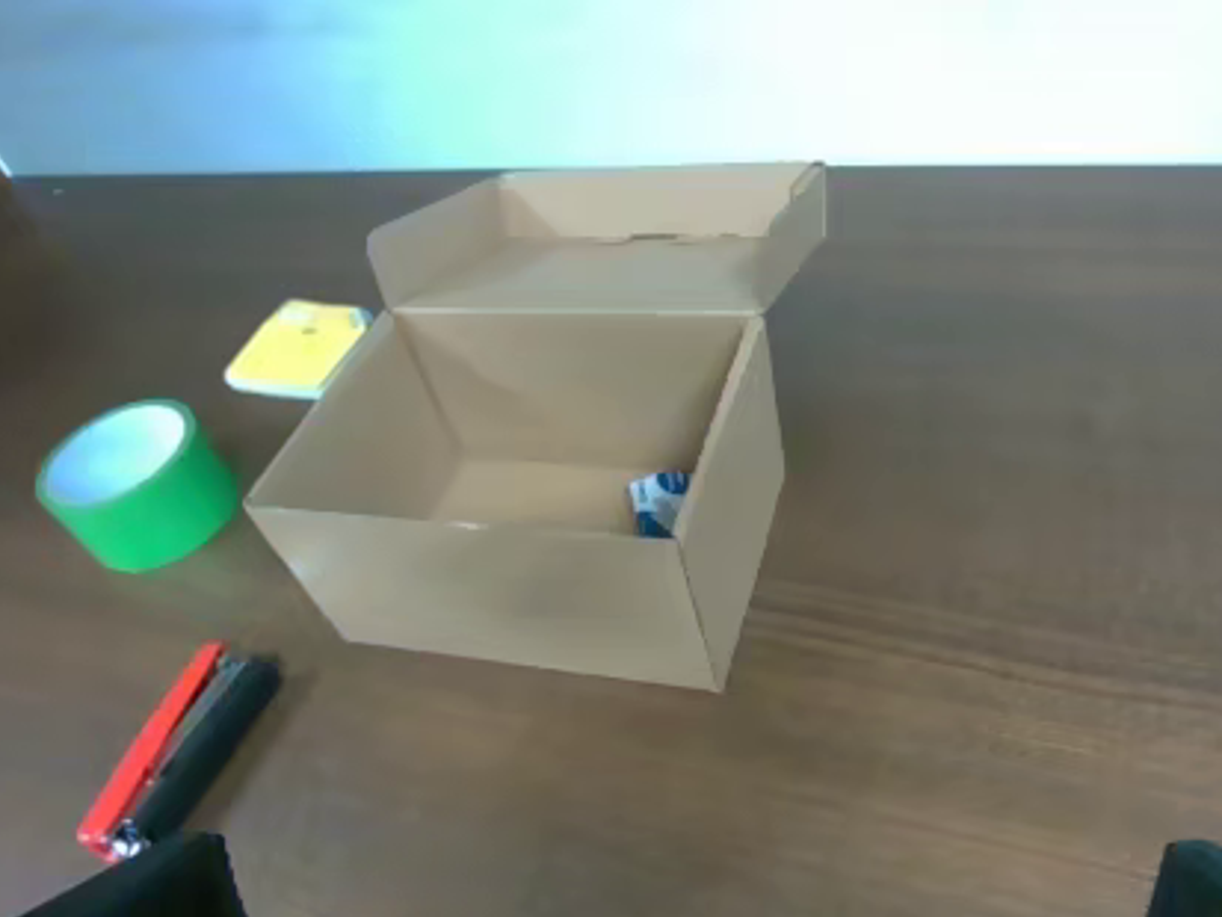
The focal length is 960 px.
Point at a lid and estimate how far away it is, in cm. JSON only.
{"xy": [676, 238], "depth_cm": 54.6}
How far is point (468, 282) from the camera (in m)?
0.508
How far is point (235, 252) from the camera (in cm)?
77.9
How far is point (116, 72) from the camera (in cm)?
87.0
